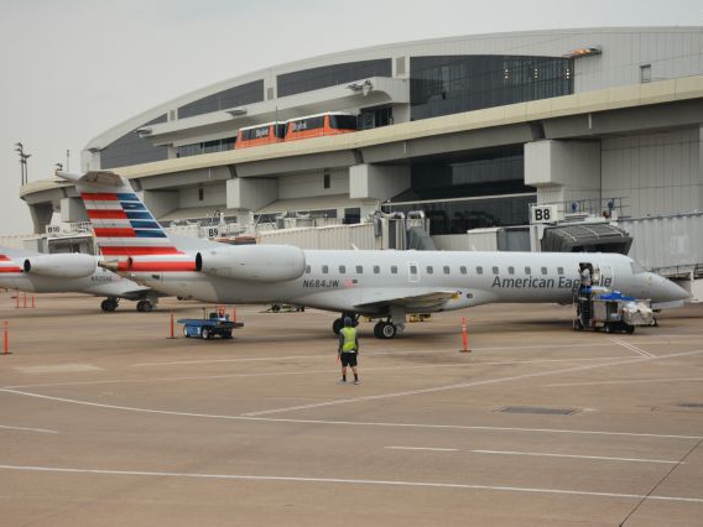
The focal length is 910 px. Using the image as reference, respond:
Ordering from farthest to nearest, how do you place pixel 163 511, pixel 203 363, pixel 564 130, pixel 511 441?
1. pixel 564 130
2. pixel 203 363
3. pixel 511 441
4. pixel 163 511

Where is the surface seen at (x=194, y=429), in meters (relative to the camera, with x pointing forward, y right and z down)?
(15.00, -2.58, 2.74)

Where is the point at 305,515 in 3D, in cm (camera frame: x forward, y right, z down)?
(986, -50, 272)

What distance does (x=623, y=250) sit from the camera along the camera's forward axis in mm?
45734

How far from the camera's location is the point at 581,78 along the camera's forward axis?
216ft

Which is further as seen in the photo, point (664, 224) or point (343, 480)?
point (664, 224)

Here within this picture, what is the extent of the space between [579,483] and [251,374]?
1233 centimetres

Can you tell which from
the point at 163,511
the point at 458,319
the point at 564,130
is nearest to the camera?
the point at 163,511

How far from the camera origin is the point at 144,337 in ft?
109

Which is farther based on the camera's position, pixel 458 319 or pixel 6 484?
pixel 458 319

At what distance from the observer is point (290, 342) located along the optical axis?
30.5m

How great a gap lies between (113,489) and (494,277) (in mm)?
24113

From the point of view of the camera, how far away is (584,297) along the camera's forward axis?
3373 cm

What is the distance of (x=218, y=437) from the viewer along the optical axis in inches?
565

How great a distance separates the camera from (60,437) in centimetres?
1432

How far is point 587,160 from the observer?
199 ft

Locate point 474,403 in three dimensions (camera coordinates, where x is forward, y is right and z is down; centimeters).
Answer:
(1777, 239, 272)

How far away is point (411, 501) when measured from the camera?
34.1 ft

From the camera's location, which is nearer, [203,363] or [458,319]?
[203,363]

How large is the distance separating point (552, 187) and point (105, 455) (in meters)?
50.8

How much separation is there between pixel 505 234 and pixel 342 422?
130ft

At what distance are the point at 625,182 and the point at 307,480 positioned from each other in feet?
171

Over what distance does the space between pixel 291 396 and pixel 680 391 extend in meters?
8.19
